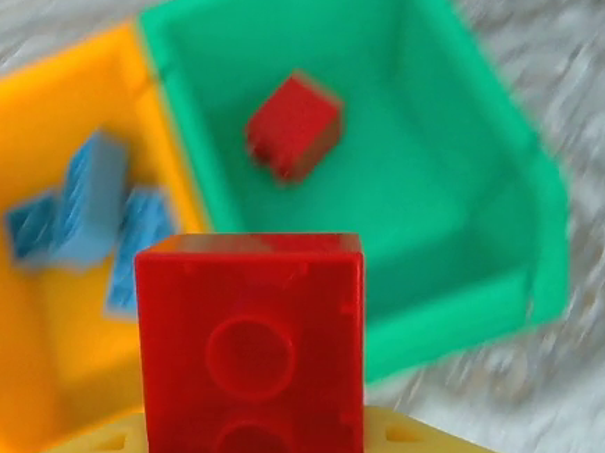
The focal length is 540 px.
The red lego at (251, 360) and pixel (501, 211) differ in depth, and the closer of them is the red lego at (251, 360).
The z-distance from the camera to pixel (495, 360) is 25.5 cm.
Of pixel (315, 266) and pixel (7, 324), the more remote from the camera is pixel (7, 324).
